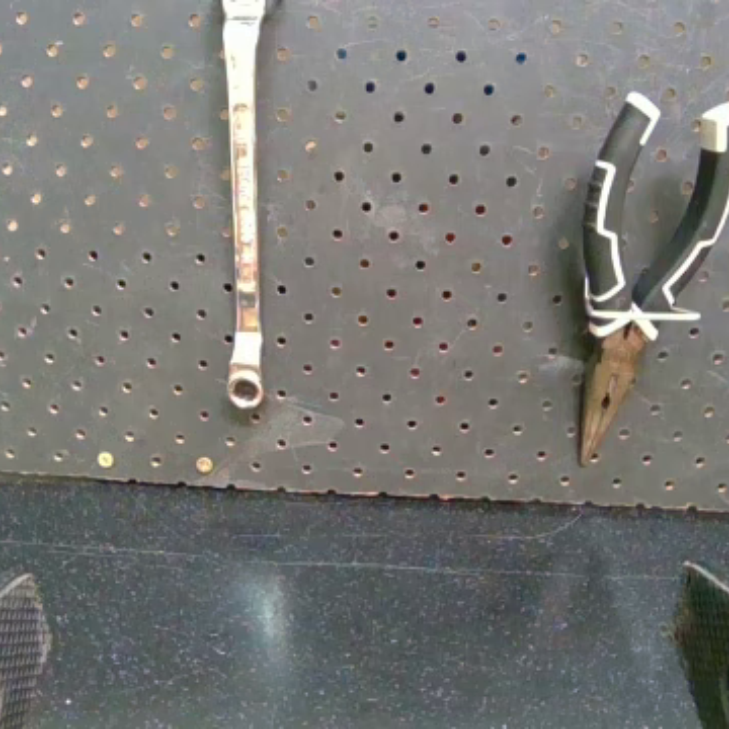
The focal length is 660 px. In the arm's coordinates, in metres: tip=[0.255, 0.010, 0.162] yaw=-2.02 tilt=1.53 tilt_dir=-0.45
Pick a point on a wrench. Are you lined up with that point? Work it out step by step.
Wrench: at (244, 363)
Spot straight below the gripper: below the picture
Gap right in the picture ≈ -0.058 m
Gap up in the picture ≈ 0.203 m
Picture right, in the arm's axes = (cos(yaw), sin(yaw)) = (cos(-2.02), sin(-2.02)) = (-0.434, -0.901)
Picture up, in the arm's axes = (-sin(yaw), cos(yaw)) = (0.901, -0.434)
Move = gap right · picture right + gap up · picture up = -0.058 · (-0.434, -0.901) + 0.203 · (0.901, -0.434) = (0.208, -0.036) m
New position = tip + move = (0.255, 0.010) + (0.208, -0.036) = (0.463, -0.026) m
Distance to move = √(0.208² + (-0.036)²) = 0.211 m
Lined up (within 0.02 m)? 0.211 ≥ 0.02, so no
